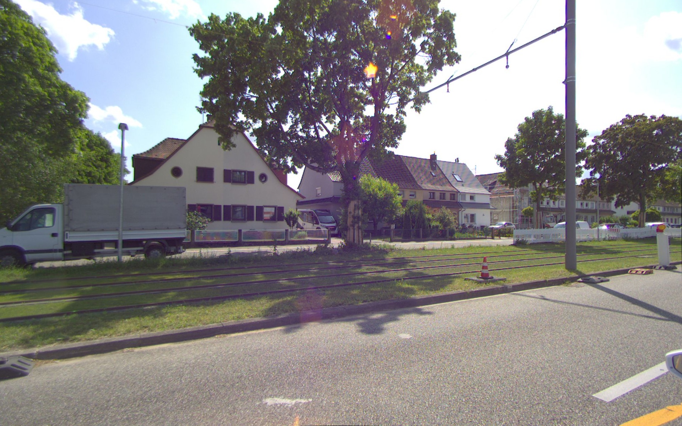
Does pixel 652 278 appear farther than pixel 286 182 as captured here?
No

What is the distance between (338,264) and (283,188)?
64.1ft

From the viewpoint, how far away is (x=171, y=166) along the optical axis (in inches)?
1024

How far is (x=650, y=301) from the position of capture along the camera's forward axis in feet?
21.7

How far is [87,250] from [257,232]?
16.0 meters

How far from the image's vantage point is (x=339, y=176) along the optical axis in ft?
60.5

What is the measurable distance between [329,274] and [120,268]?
6439 mm

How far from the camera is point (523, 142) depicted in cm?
2703

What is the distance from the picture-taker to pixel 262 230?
2790 centimetres

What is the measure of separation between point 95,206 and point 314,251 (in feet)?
26.7

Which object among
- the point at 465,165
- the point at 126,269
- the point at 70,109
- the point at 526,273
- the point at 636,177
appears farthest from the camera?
the point at 465,165

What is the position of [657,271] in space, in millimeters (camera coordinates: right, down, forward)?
(9662, 1637, 10761)

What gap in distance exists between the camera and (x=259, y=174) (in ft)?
101

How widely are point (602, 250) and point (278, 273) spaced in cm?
1721

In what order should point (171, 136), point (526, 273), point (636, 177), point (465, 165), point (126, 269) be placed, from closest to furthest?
1. point (526, 273)
2. point (126, 269)
3. point (171, 136)
4. point (636, 177)
5. point (465, 165)

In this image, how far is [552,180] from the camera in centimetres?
2730

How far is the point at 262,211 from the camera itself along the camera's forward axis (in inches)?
1164

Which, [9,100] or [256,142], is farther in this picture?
[256,142]

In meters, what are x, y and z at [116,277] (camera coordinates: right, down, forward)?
(-6.10, 1.59, 9.39)

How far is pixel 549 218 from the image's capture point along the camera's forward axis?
50.1 meters

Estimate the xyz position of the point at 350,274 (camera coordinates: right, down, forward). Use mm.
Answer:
(202, 1600, 9944)

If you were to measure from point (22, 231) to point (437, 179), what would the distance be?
4334 centimetres

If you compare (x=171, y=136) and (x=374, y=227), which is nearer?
(x=171, y=136)
